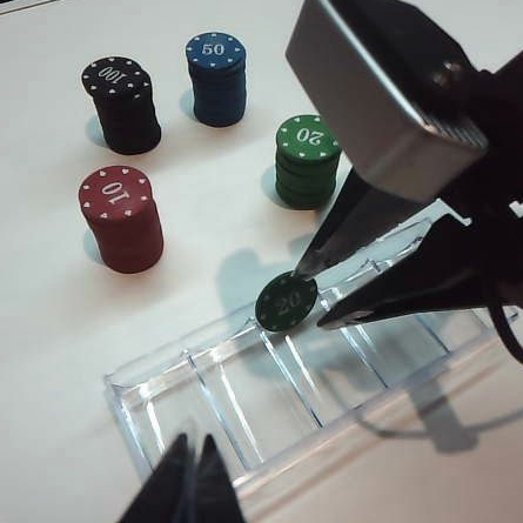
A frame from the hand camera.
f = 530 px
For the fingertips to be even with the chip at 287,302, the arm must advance 17.0 cm.
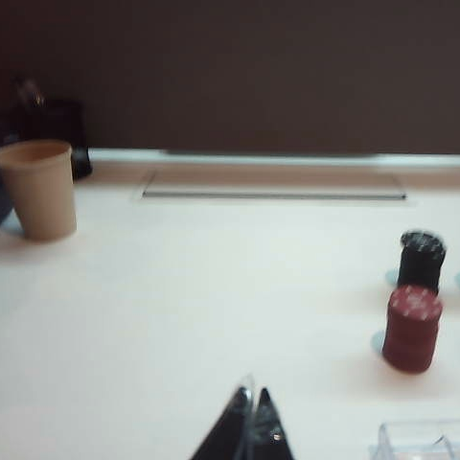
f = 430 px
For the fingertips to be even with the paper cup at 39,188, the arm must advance 35.1 cm.
